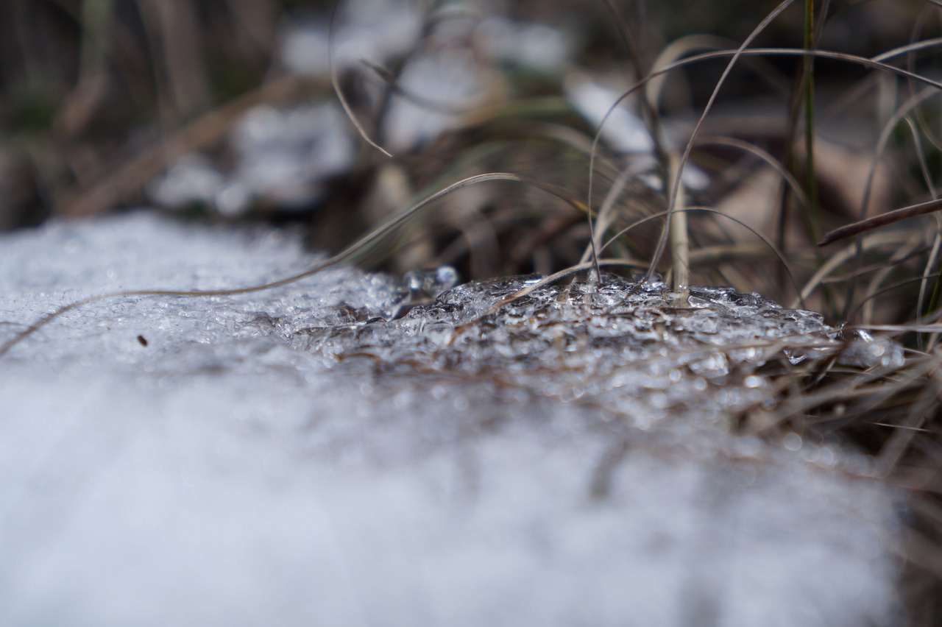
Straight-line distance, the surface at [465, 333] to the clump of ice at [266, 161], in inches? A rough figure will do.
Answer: Approximately 6 inches
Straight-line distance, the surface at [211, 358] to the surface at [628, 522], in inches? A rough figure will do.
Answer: Approximately 3 inches
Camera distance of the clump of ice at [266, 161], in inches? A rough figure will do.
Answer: Approximately 9 inches
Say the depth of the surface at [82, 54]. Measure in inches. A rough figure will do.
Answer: Approximately 12 inches
